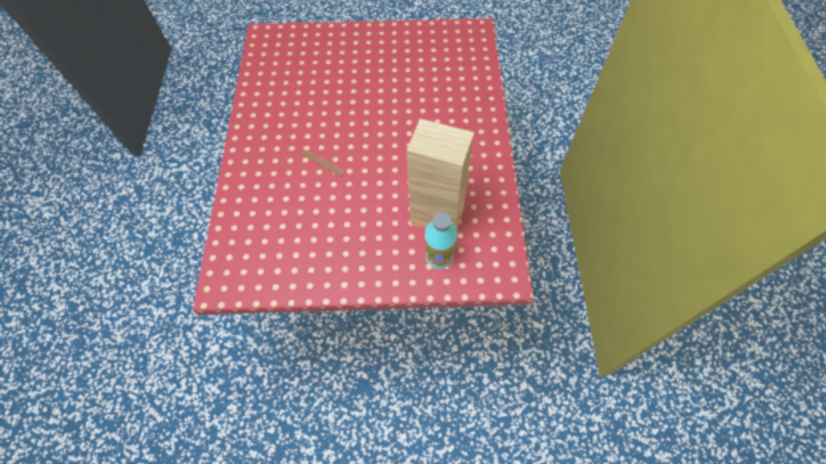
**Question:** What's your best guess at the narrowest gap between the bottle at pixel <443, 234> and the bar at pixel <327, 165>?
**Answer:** 10 inches

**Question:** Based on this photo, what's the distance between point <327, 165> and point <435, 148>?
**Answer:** 14 inches

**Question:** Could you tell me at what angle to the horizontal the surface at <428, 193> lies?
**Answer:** 90 deg

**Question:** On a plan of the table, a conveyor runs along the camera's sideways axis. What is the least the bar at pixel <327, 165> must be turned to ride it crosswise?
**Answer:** 54 deg

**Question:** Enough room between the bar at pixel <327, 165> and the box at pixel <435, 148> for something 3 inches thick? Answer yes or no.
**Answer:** yes

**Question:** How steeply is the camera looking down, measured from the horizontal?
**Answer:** 63 deg

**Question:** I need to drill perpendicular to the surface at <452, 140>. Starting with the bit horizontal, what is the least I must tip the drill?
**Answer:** 90 deg

